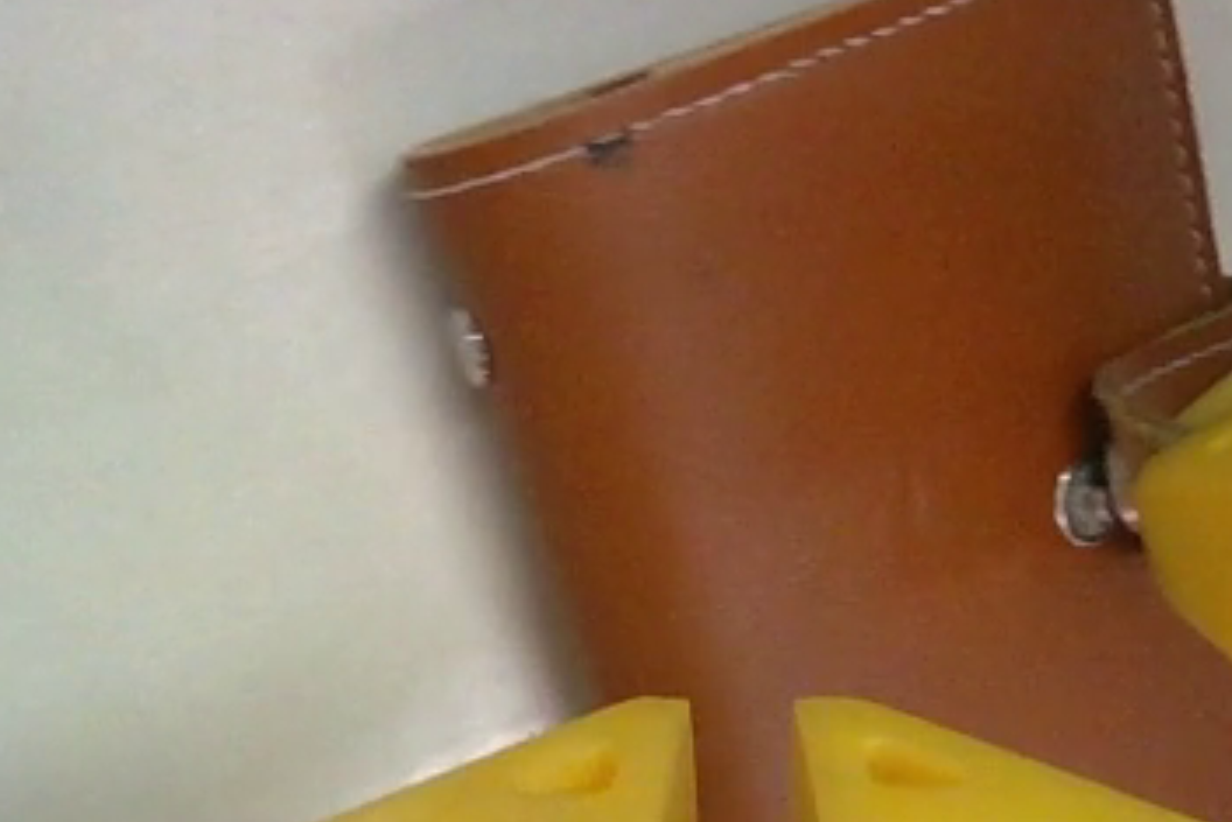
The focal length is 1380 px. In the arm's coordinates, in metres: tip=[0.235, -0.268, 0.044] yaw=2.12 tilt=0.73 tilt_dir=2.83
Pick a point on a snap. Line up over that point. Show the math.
Snap: pixel (1086, 508)
Spot straight below the gripper: (596, 686)
Error right in the picture ≈ 0.048 m
Error up in the picture ≈ 0.011 m
Picture right, in the arm's axes = (cos(yaw), sin(yaw)) = (cos(2.12), sin(2.12)) = (-0.522, 0.853)
Picture up, in the arm's axes = (-sin(yaw), cos(yaw)) = (-0.853, -0.522)
Move = error right * picture right + error up * picture up = 0.048 * (-0.522, 0.853) + 0.011 * (-0.853, -0.522) = (-0.034, 0.035) m
Target = tip + move = (0.235, -0.268) + (-0.034, 0.035) = (0.201, -0.233) m
Length of the move = sqrt((-0.034)^2 + 0.035^2) = 0.049 m
Lined up before moving (within 0.02 m)? 0.049 >= 0.02, so no
